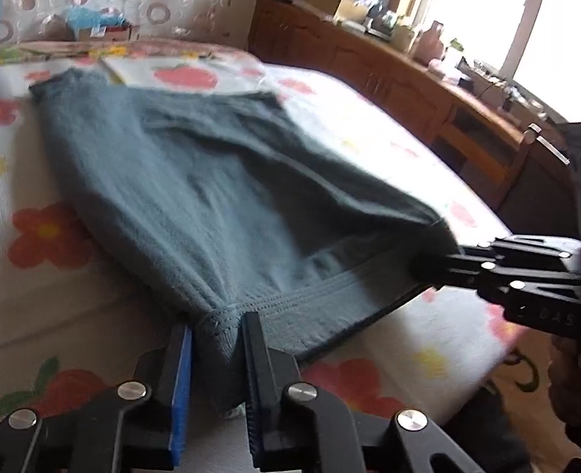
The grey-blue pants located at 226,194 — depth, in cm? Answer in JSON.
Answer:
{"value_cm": 21.3}
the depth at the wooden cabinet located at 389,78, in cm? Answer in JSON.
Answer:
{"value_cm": 143.9}
